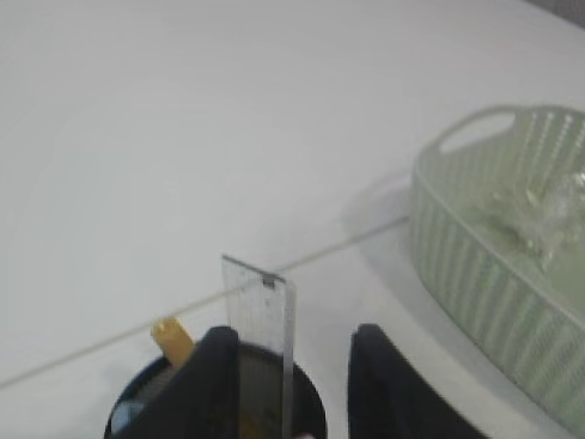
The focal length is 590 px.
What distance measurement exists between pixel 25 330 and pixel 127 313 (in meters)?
0.06

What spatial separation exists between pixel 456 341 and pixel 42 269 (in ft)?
0.93

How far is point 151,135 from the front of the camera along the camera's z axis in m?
0.53

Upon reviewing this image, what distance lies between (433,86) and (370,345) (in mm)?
543

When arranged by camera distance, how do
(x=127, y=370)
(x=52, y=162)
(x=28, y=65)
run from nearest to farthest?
(x=127, y=370) → (x=52, y=162) → (x=28, y=65)

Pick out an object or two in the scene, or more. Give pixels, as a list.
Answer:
- clear ruler (259,345)

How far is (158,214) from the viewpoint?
0.46 m

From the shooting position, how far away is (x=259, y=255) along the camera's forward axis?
1.403 ft

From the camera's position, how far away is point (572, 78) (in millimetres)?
628

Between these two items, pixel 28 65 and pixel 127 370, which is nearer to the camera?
pixel 127 370

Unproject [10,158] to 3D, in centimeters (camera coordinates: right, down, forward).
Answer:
(-24.2, -5.2, 50.3)

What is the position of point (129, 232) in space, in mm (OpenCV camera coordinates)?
(-122, 10, 441)

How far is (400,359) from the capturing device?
102mm

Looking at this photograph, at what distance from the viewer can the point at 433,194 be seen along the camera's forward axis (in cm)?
33.9

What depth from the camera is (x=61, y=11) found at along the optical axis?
71.8cm

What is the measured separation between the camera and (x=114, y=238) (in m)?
0.44

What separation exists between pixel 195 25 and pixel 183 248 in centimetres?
37.0

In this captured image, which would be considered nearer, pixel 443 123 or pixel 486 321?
pixel 486 321
